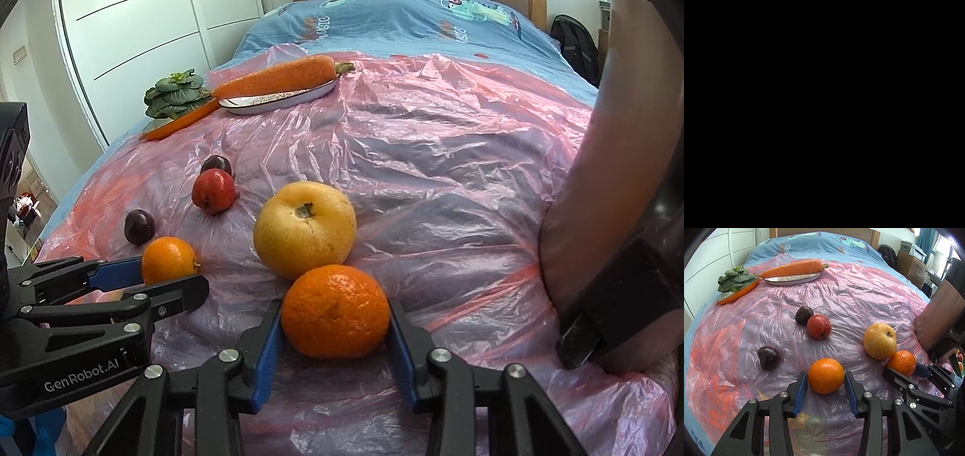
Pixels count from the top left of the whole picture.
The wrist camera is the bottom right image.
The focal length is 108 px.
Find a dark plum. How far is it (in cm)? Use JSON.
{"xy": [804, 315], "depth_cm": 14.7}
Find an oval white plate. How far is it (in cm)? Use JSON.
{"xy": [793, 280], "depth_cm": 22.1}
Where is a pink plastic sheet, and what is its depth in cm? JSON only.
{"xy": [860, 298], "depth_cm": 19.3}
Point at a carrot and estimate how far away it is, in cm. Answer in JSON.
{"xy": [793, 269], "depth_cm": 23.5}
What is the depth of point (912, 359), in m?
0.108
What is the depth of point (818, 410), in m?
0.098
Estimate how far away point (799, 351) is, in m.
0.131
